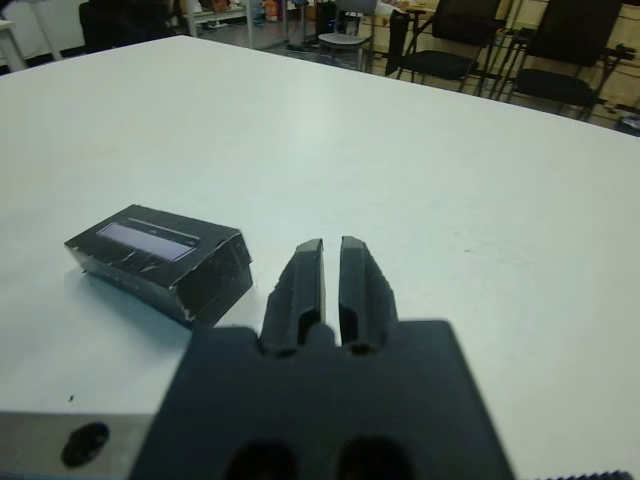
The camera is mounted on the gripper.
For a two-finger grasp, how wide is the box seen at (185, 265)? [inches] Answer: about 2.3 in
